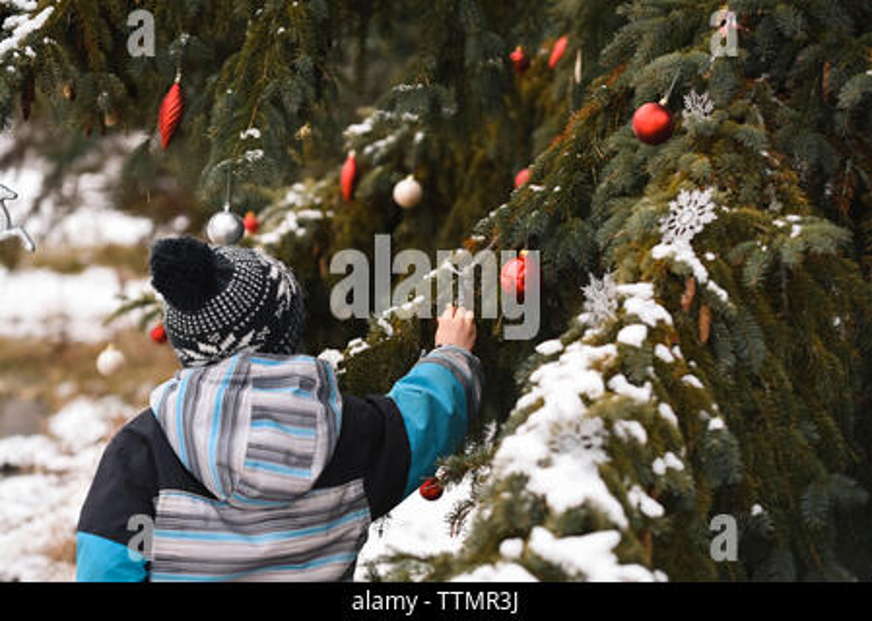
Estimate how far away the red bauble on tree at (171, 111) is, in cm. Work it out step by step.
Endpoints: (181, 77), (159, 142)
True size ≈ 19.8 cm
Size in pixels = √((181 − 159)² + (142 − 77)²) = 69 px
Focal length ≈ 860 px
Depth = focal length × true size ÷ size in pixels = 860 × 19.8 ÷ 69 = 246.8 cm
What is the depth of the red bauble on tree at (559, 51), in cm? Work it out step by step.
Endpoints: (564, 35), (550, 68)
True size ≈ 13.5 cm
Size in pixels = √((564 − 550)² + (68 − 35)²) = 36 px
Depth = focal length × true size ÷ size in pixels = 860 × 13.5 ÷ 36 = 322.5 cm
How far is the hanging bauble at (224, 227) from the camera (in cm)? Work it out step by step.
Endpoints: (205, 228), (244, 228)
True size ≈ 10.3 cm
Size in pixels = 244 − 205 = 39 px
Depth = focal length × true size ÷ size in pixels = 860 × 10.3 ÷ 39 = 227.1 cm
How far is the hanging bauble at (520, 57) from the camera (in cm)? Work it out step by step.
Endpoints: (515, 47), (526, 69)
True size ≈ 10.4 cm
Size in pixels = √((526 − 515)² + (69 − 47)²) = 25 px
Depth = focal length × true size ÷ size in pixels = 860 × 10.4 ÷ 25 = 357.8 cm
